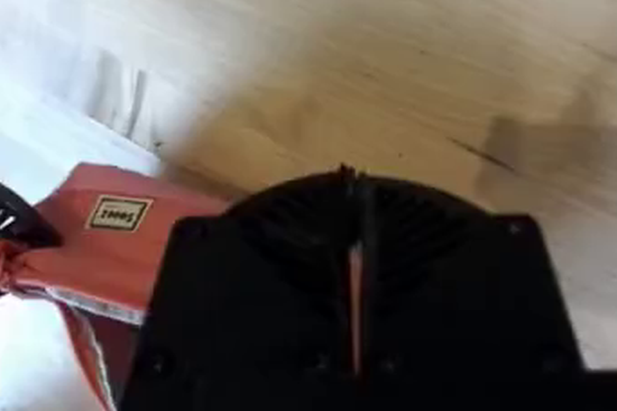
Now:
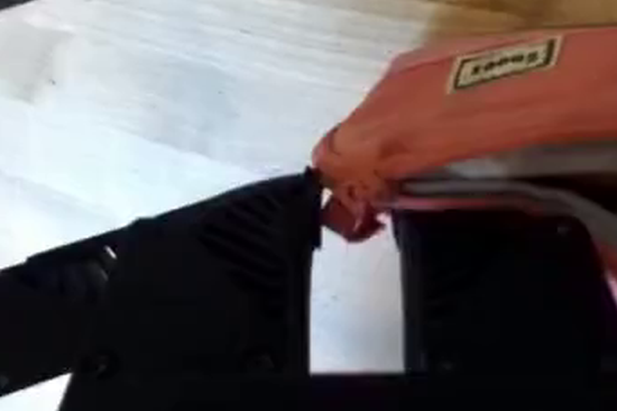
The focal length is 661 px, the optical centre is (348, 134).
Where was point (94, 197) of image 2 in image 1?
out of view
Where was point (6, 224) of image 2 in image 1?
out of view
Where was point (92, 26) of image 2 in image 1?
out of view
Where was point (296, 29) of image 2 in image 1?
[55, 129]
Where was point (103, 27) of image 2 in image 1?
out of view
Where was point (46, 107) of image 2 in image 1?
out of view
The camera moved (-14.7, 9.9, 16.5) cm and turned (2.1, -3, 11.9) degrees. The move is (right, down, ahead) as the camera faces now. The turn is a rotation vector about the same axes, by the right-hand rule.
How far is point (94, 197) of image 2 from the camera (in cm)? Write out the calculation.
Match in image 1: out of view, so can't triangulate
Depth ≈ 37.1 cm
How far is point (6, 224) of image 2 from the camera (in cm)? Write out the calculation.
Match in image 1: out of view, so can't triangulate
Depth ≈ 41.1 cm
